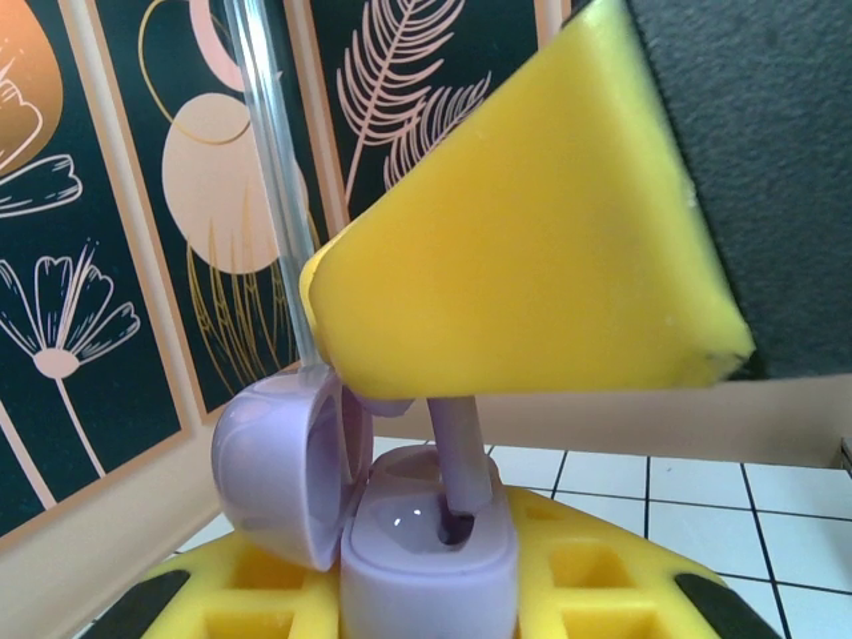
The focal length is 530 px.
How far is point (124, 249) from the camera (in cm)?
59.6
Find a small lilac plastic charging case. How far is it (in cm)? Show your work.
Pixel: (294, 435)
Opposite edges: (214, 433), (517, 606)
Size in pixels = sqrt((517 - 214)^2 + (606 - 433)^2) = 349 px
Physical size ≈ 4.5 cm
Distance = focal length * physical size / size in pixels = 530 * 4.5 / 349 = 6.8 cm
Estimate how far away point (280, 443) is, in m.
0.066
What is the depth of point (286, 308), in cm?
85.2
